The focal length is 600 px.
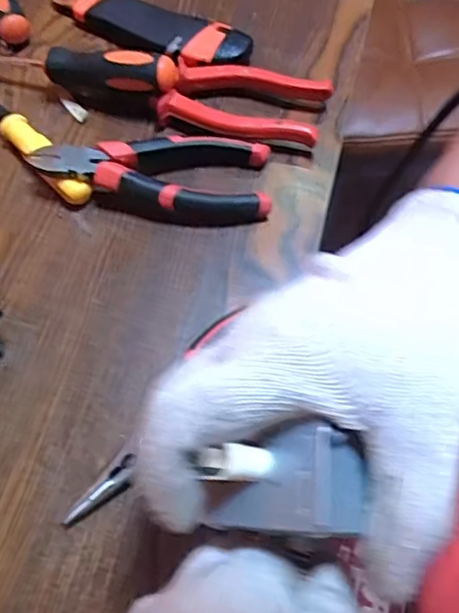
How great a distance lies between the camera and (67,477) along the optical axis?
34.3 centimetres

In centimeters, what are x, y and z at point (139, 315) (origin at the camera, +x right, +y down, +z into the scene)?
(-5.7, 0.5, 38.1)

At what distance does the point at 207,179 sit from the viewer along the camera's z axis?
1.386 ft

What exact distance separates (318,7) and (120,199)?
0.233m

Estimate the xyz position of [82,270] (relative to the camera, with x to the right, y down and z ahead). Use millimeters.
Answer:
(-96, -24, 393)

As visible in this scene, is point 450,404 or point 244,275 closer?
point 450,404

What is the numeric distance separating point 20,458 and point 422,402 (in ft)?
0.786

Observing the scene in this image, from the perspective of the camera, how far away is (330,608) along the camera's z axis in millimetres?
213

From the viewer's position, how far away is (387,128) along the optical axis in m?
0.780

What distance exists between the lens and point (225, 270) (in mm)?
393

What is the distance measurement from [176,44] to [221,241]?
0.155m

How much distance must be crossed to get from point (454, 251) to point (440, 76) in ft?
2.235

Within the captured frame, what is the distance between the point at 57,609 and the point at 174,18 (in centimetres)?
40.4

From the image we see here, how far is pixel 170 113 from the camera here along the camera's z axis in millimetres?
424

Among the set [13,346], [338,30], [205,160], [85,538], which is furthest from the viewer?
[338,30]

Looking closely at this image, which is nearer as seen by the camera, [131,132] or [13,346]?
[13,346]

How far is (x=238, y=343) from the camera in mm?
228

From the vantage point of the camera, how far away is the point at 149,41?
1.474 feet

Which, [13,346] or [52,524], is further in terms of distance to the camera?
[13,346]

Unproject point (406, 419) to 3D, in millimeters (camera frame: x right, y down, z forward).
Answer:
(61, 38, 204)

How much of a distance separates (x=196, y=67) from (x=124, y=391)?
0.237 m

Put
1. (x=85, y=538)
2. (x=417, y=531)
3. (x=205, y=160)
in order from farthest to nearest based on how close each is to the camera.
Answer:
(x=205, y=160) → (x=85, y=538) → (x=417, y=531)

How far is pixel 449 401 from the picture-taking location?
20.8 cm
